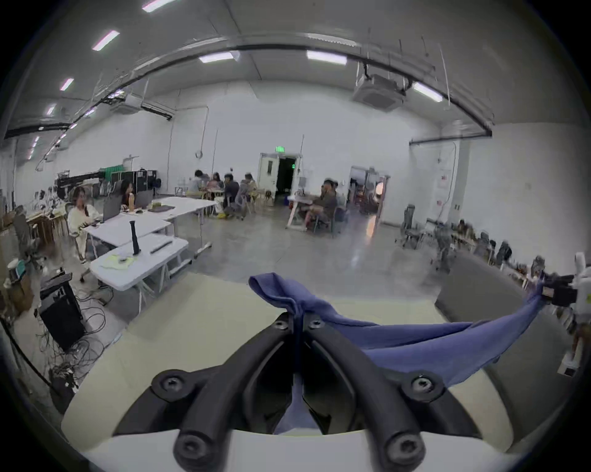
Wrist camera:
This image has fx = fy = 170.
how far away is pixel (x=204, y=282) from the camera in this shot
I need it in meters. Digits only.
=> 1.050
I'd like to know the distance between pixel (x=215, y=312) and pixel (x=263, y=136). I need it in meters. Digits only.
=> 6.712
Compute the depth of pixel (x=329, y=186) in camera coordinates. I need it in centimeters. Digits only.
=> 388.0
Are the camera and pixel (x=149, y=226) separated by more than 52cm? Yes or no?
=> Yes.
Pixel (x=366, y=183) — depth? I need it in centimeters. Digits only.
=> 655.3
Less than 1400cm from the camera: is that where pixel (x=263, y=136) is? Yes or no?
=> Yes.
